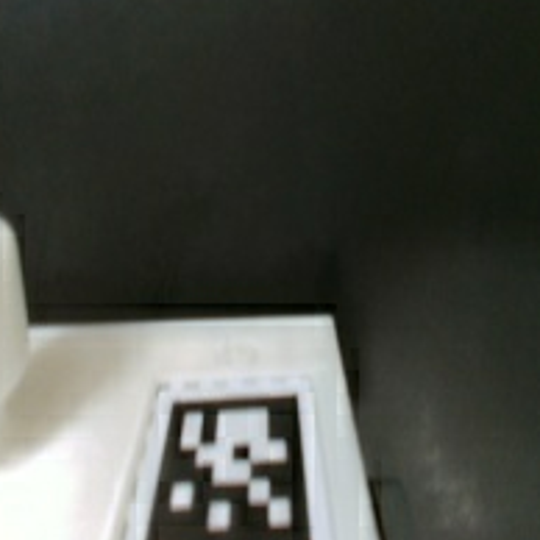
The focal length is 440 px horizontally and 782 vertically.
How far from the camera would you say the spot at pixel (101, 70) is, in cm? 8.7 cm
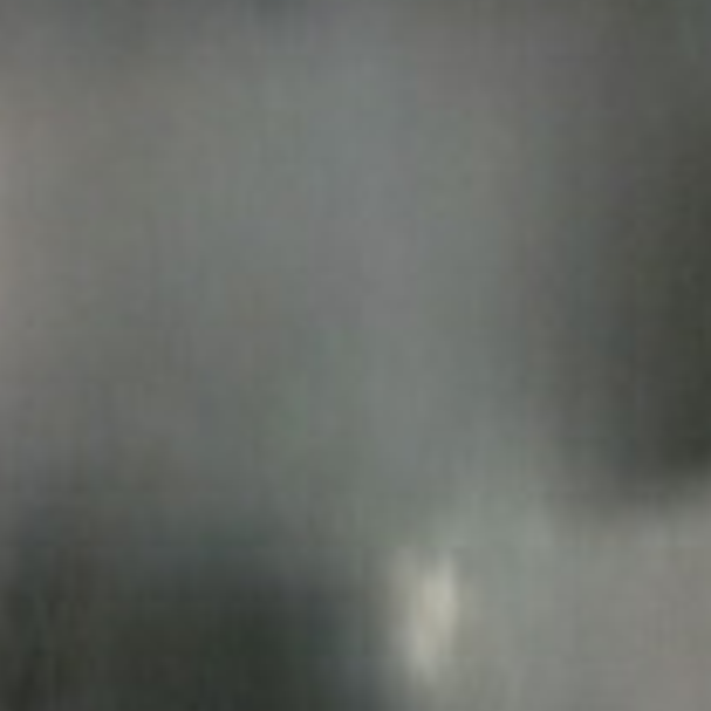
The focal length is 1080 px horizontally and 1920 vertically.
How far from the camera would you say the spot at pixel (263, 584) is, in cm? 9.7 cm
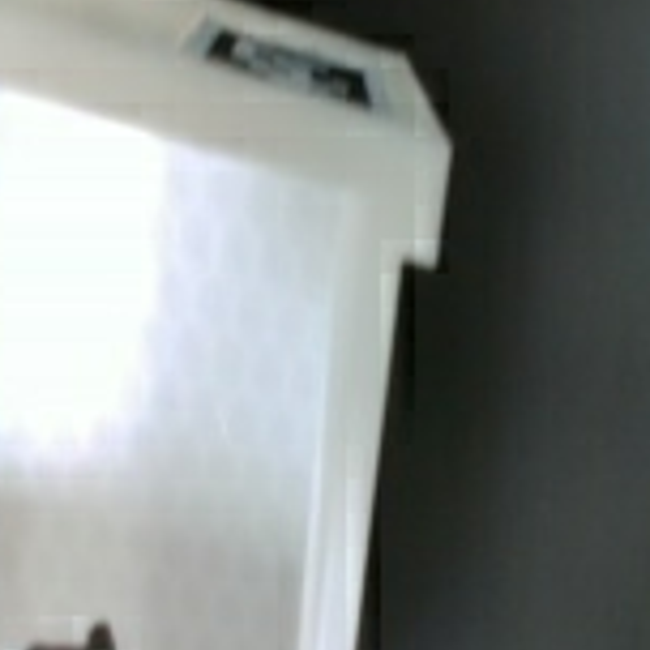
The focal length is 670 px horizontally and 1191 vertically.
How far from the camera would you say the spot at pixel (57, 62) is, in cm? 6.8 cm
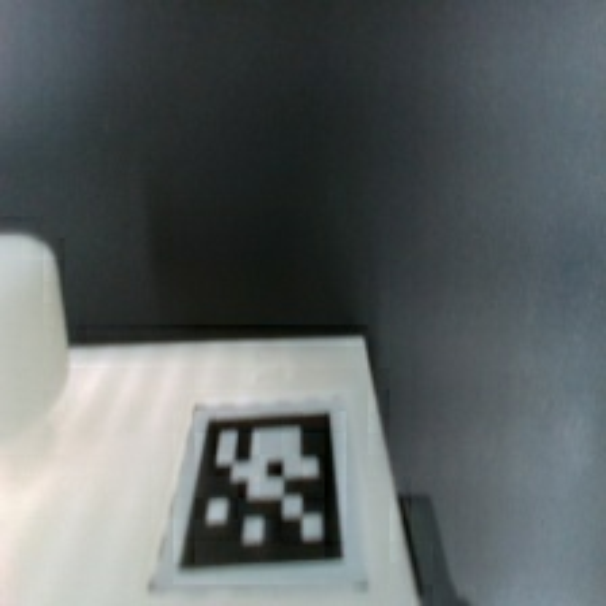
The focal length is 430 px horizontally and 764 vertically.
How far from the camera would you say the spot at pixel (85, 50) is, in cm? 7.4 cm
